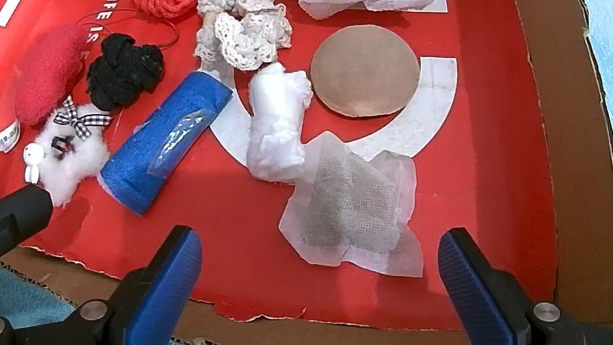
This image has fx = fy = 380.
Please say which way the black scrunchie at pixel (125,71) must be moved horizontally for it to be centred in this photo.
Right

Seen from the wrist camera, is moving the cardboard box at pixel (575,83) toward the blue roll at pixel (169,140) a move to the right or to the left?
Left

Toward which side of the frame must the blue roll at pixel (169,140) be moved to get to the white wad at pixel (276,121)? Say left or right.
Right

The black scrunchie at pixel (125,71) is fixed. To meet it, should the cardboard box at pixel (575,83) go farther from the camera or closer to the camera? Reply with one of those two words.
Farther

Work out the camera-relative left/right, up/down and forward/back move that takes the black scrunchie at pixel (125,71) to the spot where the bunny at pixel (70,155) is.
3.4cm left, then 4.3cm down, then 0.3cm back

